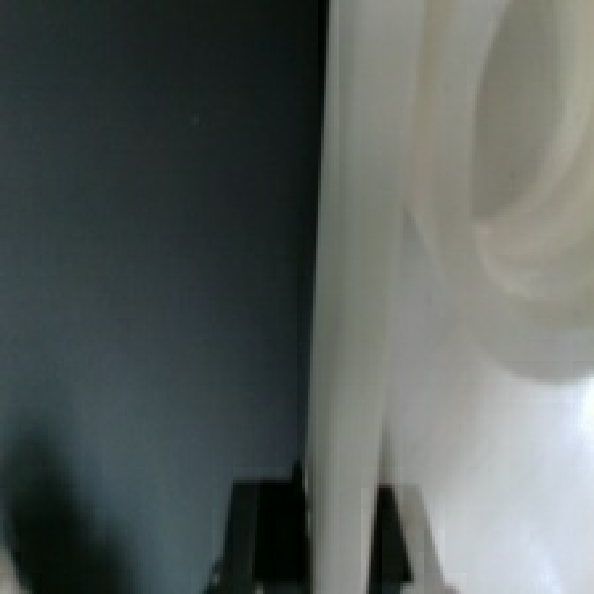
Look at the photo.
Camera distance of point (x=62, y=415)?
4.4 inches
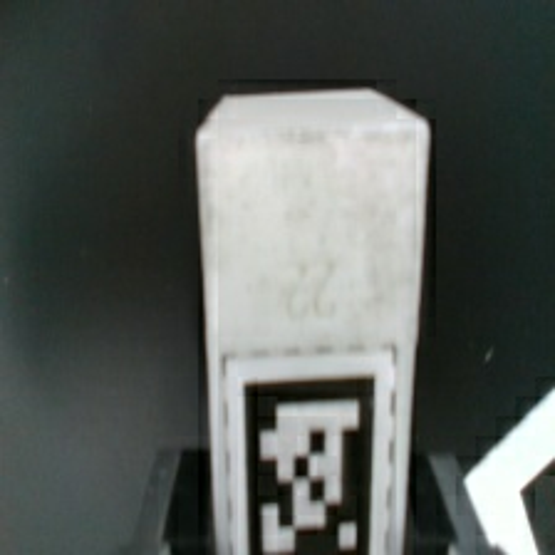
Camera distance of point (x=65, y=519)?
3.7 inches
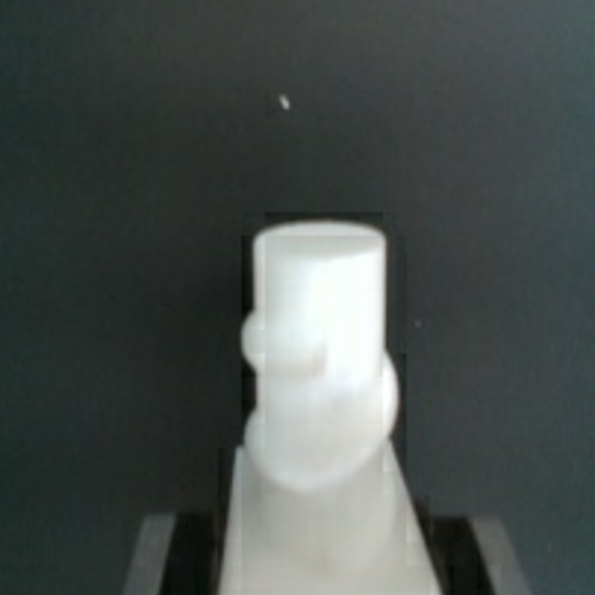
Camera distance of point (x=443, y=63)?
3.8 inches
